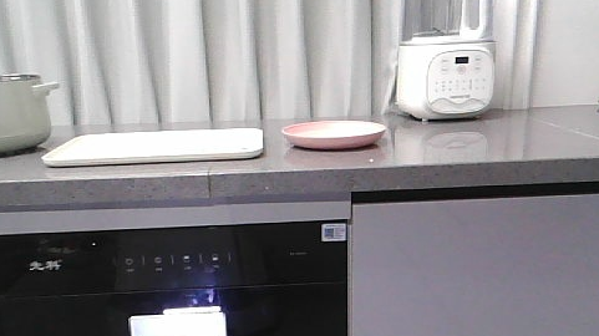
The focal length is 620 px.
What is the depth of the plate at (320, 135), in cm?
113.1
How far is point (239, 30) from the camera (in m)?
1.498
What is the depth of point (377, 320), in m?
1.073
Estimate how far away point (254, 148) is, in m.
1.095
